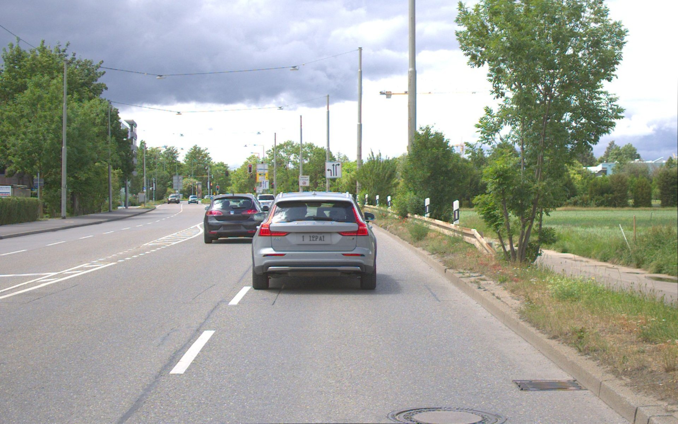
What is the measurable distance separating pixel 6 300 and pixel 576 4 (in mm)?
9539

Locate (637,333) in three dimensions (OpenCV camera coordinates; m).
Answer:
(2.71, 1.12, 10.88)

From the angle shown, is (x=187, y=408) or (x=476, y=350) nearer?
(x=187, y=408)

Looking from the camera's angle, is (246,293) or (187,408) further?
(246,293)

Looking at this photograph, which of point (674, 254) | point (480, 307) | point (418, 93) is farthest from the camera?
point (418, 93)

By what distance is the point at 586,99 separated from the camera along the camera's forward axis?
2005cm

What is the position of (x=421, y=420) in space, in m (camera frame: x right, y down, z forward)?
(0.57, 1.44, 8.25)

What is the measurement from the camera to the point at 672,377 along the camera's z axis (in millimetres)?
8529

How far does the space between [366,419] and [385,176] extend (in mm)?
59490

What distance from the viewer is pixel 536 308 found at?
45.4ft

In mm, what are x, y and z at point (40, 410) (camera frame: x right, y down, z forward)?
(-2071, 1402, 8444)

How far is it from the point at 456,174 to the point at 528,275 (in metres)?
20.8

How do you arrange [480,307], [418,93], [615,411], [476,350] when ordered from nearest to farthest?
[615,411] < [476,350] < [480,307] < [418,93]

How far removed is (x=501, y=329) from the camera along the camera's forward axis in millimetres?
13630

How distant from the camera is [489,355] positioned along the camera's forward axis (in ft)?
37.7

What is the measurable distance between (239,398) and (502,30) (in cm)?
1206

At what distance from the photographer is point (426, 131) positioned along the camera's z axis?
3902 centimetres

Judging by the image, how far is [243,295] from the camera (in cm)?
1751

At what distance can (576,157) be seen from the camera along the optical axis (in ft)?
62.7

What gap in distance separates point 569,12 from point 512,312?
609 cm

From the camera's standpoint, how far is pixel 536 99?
18282 millimetres

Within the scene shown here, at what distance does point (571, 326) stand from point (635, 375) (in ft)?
9.24

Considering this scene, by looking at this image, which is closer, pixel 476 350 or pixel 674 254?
pixel 476 350
